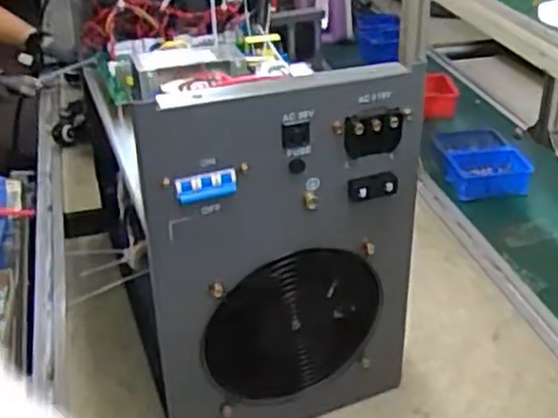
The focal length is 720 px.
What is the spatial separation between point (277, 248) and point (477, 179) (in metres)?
0.700

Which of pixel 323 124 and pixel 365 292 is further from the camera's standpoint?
pixel 365 292

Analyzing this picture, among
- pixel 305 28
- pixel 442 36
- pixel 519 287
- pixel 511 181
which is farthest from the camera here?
pixel 442 36

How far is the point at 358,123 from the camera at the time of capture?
693 millimetres

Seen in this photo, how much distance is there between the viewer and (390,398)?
919mm

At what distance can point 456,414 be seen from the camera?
0.894 meters

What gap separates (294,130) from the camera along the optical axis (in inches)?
26.60

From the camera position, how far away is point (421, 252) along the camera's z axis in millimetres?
1170

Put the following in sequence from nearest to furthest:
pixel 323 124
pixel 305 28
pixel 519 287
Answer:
pixel 323 124 → pixel 519 287 → pixel 305 28

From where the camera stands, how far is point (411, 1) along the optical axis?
1378 mm

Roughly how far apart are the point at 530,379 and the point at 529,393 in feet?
0.068

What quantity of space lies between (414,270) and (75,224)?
581 mm

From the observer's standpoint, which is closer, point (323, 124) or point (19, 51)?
point (323, 124)

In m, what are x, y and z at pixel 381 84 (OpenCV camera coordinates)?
(0.099, -0.121, 0.683)

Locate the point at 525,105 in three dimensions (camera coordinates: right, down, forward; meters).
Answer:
(0.682, -0.284, 1.902)

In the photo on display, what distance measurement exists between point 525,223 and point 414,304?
1.038 ft

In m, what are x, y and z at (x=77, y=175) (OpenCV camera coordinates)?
(-0.406, -0.074, 1.585)

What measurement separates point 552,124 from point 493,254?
1.410 feet

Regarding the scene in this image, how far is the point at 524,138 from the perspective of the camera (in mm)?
1497

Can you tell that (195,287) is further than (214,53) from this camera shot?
No

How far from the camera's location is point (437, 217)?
126.4 centimetres

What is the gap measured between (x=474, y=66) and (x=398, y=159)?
139.5 centimetres

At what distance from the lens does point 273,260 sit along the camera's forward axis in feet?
2.468
